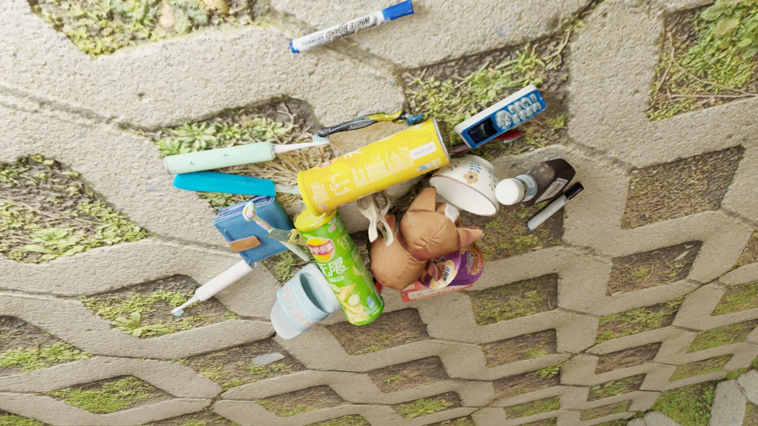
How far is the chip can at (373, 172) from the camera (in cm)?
77.3
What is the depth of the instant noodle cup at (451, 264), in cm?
99.5
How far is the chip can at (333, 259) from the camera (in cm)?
88.7
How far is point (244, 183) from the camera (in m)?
0.785
